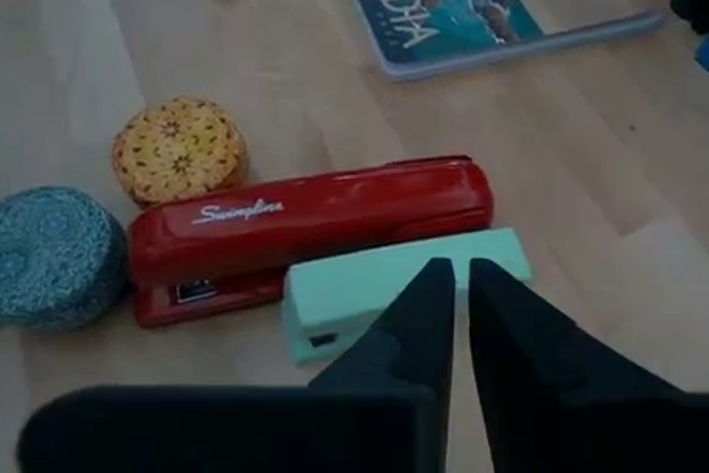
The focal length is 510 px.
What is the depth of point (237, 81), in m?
0.325
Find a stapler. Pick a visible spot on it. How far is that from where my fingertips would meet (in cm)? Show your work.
Where the fingertips would meet: pixel (463, 280), depth ≈ 10.9 cm
Stapler: pixel (306, 235), depth ≈ 23.1 cm
Ahead = object depth − fingertip depth = 23.1 − 10.9 = 12.2 cm
Right of the fingertips ≈ -5.9 cm
Down from the fingertips ≈ 0.1 cm
Distance = √(ahead² + right² + down²) = √(12.2² + (-5.9)² + 0.1²) = 13.6 cm
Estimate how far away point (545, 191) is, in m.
0.310
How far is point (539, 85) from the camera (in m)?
0.351
